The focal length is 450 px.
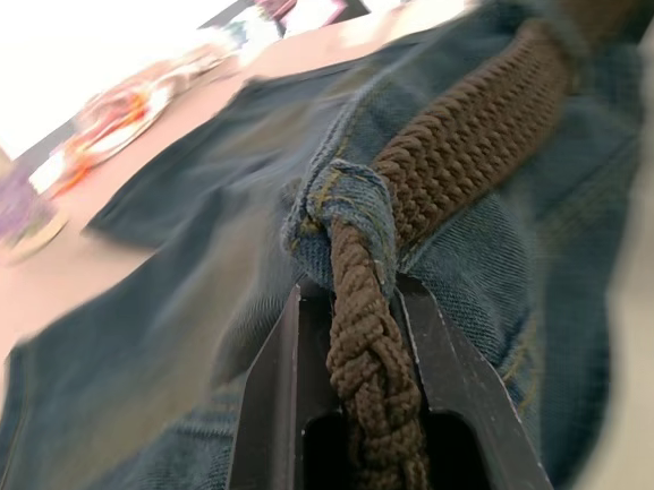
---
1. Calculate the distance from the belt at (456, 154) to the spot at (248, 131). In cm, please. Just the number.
33.0
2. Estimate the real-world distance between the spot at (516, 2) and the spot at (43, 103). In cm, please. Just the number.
78.2
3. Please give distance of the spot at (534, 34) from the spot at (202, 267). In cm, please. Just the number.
19.6
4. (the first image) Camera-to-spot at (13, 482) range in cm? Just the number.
19.6
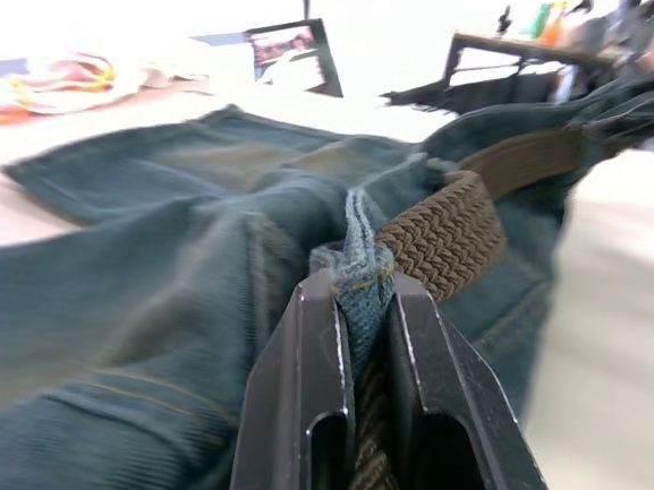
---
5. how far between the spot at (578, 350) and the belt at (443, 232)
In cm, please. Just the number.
13.2
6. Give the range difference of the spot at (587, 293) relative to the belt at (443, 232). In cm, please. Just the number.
12.3
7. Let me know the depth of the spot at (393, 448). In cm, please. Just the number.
6.5
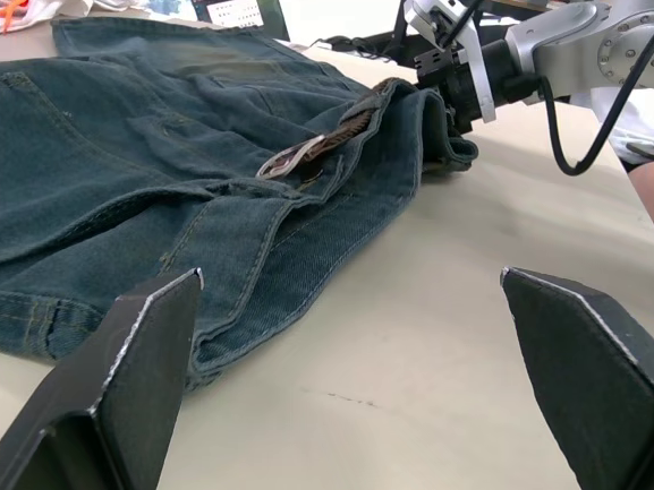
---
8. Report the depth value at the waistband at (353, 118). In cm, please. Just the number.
30.0
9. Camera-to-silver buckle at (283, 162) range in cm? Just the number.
29.1
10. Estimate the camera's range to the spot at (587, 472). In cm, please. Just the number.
7.3
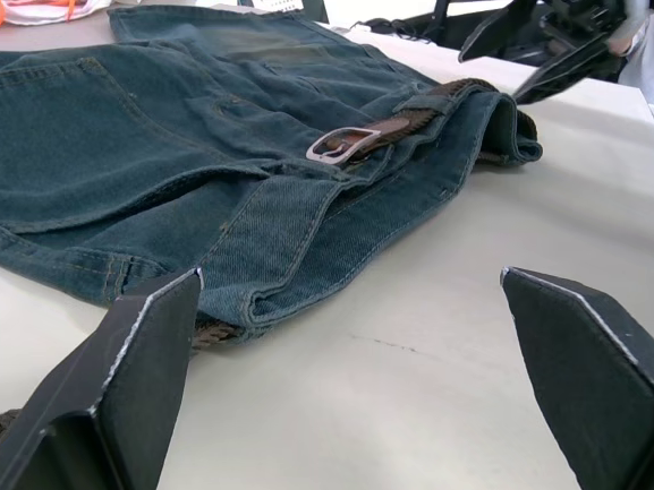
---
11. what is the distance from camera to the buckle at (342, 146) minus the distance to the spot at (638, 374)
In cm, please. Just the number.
23.8
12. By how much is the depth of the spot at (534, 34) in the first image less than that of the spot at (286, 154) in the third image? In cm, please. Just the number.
15.5
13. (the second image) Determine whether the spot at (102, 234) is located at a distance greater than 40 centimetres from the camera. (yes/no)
No
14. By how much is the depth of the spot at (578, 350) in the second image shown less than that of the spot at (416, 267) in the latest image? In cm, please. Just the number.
3.3
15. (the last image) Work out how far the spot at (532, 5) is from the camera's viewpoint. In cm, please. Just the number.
34.9
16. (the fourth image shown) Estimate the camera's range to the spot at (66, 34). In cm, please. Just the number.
51.7
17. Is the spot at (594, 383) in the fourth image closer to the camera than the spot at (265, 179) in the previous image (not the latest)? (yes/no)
Yes
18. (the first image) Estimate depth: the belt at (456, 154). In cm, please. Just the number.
10.9
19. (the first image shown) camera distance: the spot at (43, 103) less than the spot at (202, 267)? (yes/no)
No
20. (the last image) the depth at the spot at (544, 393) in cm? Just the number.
8.7
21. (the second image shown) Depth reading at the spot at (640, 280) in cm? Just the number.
26.3
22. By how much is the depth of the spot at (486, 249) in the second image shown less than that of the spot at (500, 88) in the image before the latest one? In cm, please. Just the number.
20.4
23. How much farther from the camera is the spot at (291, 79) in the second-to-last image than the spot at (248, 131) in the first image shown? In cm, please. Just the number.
8.1
